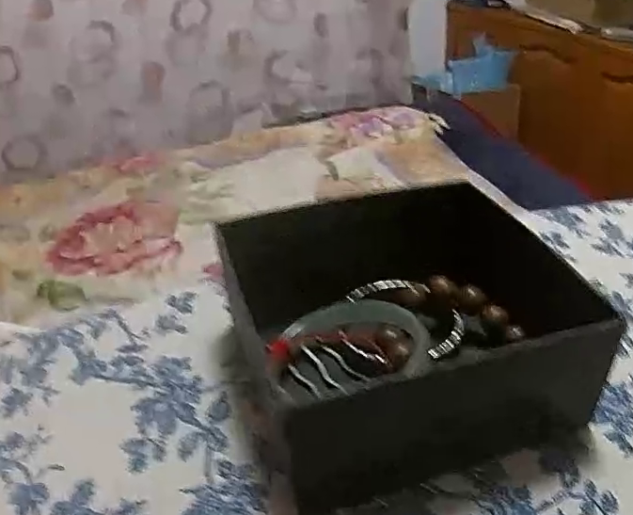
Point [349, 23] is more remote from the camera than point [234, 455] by 1.79 metres.
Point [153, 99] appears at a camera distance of 1.91 metres.
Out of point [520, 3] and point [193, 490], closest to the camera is point [193, 490].
